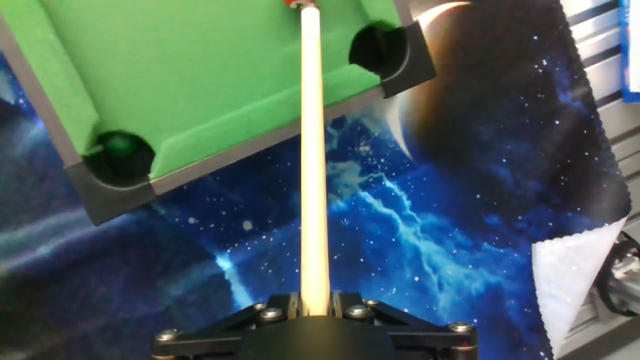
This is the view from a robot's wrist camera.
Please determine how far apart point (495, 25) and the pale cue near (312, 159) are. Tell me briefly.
Looks like 26.8 centimeters.

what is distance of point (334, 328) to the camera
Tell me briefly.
Around 11.8 centimeters.

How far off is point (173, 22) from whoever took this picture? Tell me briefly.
I'd estimate 27.2 centimeters.

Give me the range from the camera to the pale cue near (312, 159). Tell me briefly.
Depth: 18.6 centimeters.

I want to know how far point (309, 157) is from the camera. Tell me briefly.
Maybe 18.6 centimeters.

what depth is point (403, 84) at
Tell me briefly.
I'd say 29.0 centimeters.

